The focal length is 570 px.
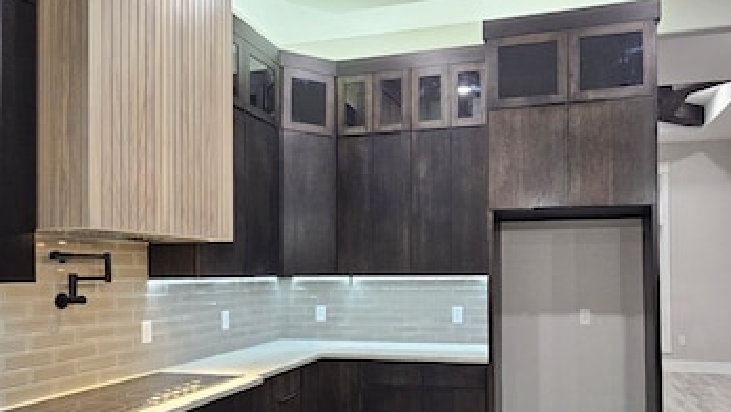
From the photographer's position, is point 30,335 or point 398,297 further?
point 398,297

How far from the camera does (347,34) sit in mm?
4544

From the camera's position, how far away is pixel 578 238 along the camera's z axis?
371cm

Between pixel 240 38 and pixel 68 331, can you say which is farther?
pixel 240 38

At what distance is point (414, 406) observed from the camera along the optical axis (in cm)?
342

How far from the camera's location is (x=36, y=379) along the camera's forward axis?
7.86 feet

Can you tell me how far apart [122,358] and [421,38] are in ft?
9.81

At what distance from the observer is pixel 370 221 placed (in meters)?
3.90

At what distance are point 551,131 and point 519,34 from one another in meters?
0.63

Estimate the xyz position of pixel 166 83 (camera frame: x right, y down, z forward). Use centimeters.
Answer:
(-86, -52, 267)

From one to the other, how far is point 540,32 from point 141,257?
2.60m

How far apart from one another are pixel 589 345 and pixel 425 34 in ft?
8.35

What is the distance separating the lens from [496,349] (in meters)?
3.47

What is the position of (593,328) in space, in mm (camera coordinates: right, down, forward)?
(1538, 829, 3627)

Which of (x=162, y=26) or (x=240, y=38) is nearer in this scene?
(x=162, y=26)

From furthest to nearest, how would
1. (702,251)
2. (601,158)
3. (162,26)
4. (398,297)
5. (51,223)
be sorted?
(702,251), (398,297), (601,158), (162,26), (51,223)

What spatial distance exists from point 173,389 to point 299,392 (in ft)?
3.24

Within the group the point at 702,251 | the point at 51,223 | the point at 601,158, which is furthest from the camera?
the point at 702,251

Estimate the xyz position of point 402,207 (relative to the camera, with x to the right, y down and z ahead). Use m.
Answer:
(0.26, 0.02, 3.82)

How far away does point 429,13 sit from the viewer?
14.1 ft

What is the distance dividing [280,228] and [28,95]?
1.73 metres

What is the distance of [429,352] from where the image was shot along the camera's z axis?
141 inches

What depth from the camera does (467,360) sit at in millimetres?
3320
